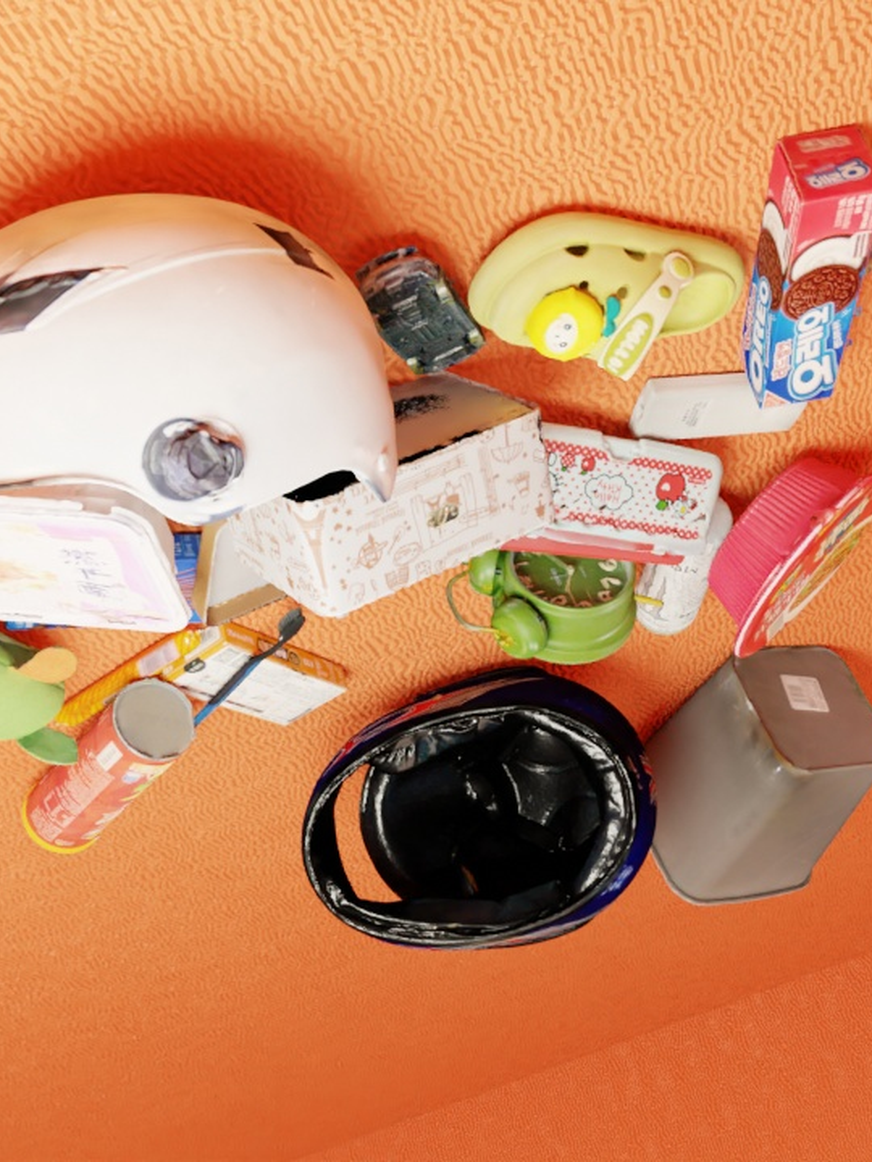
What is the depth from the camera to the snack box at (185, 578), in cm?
105.8
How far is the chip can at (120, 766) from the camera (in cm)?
121.8
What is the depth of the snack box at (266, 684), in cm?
122.8
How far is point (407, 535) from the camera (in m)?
0.90
